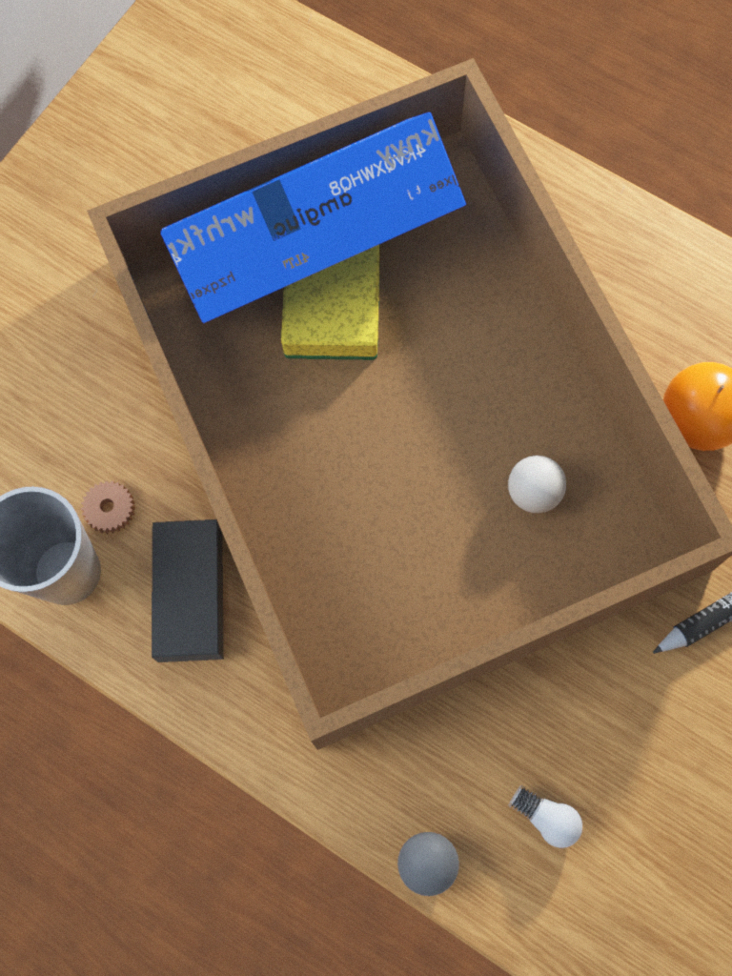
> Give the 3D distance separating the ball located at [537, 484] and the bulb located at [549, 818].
0.218 m.
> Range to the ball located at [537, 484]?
0.801 m.
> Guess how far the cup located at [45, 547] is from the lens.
0.827 m.
